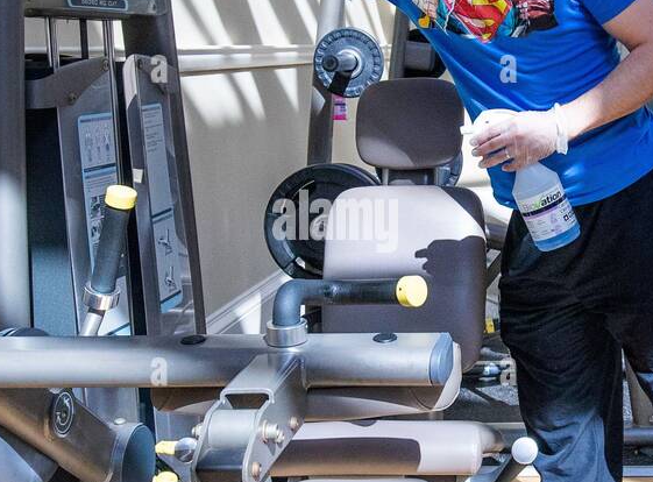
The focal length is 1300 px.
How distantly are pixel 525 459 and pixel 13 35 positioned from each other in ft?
3.20

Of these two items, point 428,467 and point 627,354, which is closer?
point 428,467

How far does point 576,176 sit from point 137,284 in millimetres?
807

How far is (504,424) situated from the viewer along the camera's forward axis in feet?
11.8

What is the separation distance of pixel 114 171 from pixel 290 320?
925mm

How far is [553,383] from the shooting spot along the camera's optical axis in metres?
2.30

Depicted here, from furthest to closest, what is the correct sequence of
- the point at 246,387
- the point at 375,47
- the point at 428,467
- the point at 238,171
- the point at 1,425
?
the point at 238,171, the point at 375,47, the point at 428,467, the point at 1,425, the point at 246,387

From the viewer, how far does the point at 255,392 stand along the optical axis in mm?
1309

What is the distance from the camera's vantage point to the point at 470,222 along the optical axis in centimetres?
239

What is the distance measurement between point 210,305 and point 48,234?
212cm

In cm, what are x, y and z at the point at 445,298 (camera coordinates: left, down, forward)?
(-22, 10, 235)

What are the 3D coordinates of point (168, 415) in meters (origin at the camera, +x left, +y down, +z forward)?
(0.31, 0.34, 2.55)

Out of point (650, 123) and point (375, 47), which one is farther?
point (375, 47)

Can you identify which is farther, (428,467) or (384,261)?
(384,261)

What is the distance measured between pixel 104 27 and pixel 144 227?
37cm

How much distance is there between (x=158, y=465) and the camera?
7.02ft

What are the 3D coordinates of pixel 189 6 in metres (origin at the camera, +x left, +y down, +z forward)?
(0.42, -0.71, 3.97)

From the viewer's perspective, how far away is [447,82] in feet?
8.00

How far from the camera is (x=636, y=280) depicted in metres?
2.14

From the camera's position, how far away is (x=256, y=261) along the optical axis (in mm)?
4752

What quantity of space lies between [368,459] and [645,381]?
0.69 m

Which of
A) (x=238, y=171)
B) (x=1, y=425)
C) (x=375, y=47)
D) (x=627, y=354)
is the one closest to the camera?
(x=1, y=425)

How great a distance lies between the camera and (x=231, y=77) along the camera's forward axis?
4.43 meters
